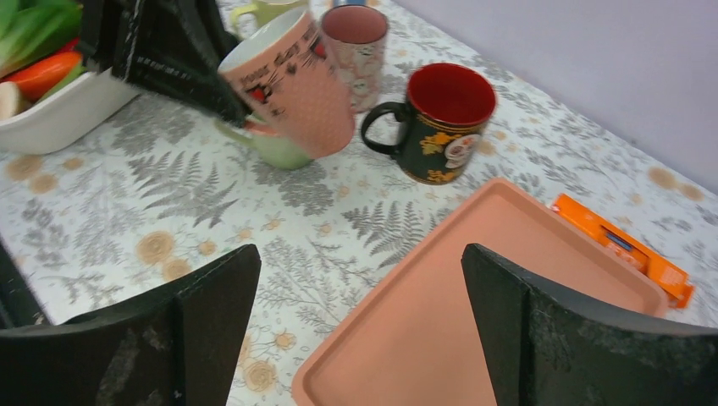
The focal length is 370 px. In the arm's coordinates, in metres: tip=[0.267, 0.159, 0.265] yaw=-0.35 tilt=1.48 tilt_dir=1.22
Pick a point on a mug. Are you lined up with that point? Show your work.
Mug: pixel (296, 80)
Going straight down, the gripper lands at: (343, 368)
Error right in the picture ≈ -0.039 m
Error up in the picture ≈ 0.118 m
Picture right, in the arm's axes = (cos(yaw), sin(yaw)) = (cos(-0.35), sin(-0.35)) = (0.939, -0.343)
Picture up, in the arm's axes = (-sin(yaw), cos(yaw)) = (0.343, 0.939)
Move = error right * picture right + error up * picture up = -0.039 * (0.939, -0.343) + 0.118 * (0.343, 0.939) = (0.004, 0.124) m
New position = tip + move = (0.267, 0.159) + (0.004, 0.124) = (0.271, 0.283) m
Length of the move = sqrt(0.004^2 + 0.124^2) = 0.124 m
Lined up (within 0.02 m)? 0.124 >= 0.02, so no
